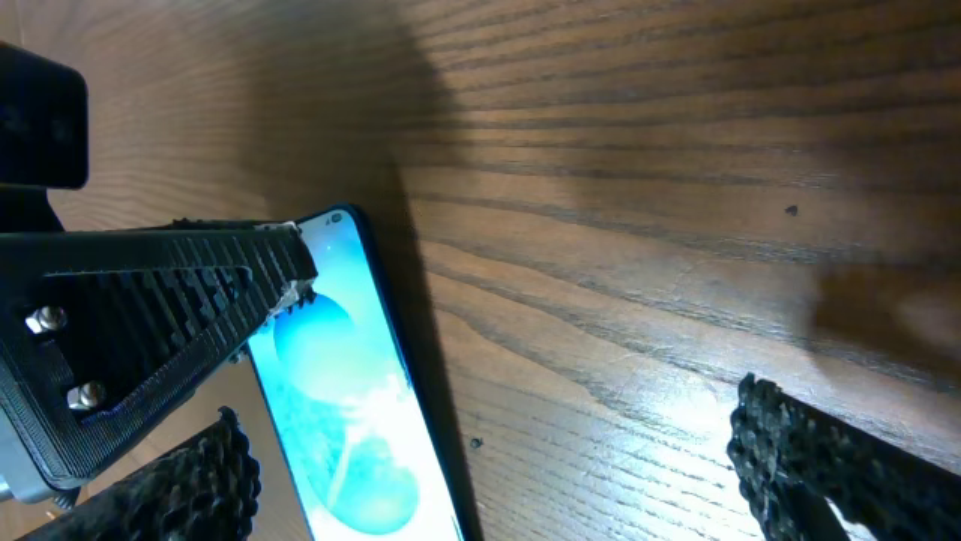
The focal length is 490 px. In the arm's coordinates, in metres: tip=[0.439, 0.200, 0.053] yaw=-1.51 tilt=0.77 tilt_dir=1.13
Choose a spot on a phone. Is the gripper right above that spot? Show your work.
Phone: at (325, 352)
Spot straight below the gripper: (613, 376)
Offset right in the image ≈ -0.104 m
Offset up in the image ≈ -0.006 m (measured parallel to the ground, though from here the point appears above the landing spot)
Image right, in the arm's axes = (cos(yaw), sin(yaw)) = (cos(-1.51), sin(-1.51)) = (0.061, -0.998)
Image up, in the arm's axes = (-sin(yaw), cos(yaw)) = (0.998, 0.061)
Move = offset right * image right + offset up * image up = -0.104 * (0.061, -0.998) + (-0.006) * (0.998, 0.061) = (-0.012, 0.103) m
Goal = tip + move = (0.439, 0.200) + (-0.012, 0.103) = (0.427, 0.303) m
Length of the move = sqrt((-0.012)^2 + 0.103^2) = 0.104 m
Lined up (within 0.02 m)? 0.104 >= 0.02, so no
